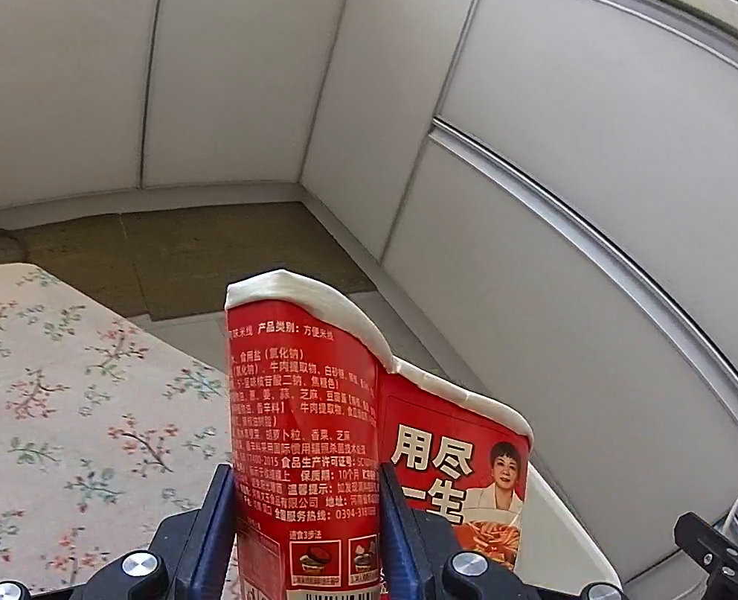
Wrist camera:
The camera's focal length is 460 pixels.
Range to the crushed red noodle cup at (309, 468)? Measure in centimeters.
9.0cm

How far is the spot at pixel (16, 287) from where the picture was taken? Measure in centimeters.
36.1cm

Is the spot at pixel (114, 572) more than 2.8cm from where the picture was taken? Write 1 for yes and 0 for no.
1

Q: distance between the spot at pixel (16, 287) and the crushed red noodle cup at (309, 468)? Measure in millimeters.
436mm

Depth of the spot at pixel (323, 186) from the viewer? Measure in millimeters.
1074mm

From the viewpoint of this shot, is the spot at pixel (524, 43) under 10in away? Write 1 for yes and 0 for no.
0

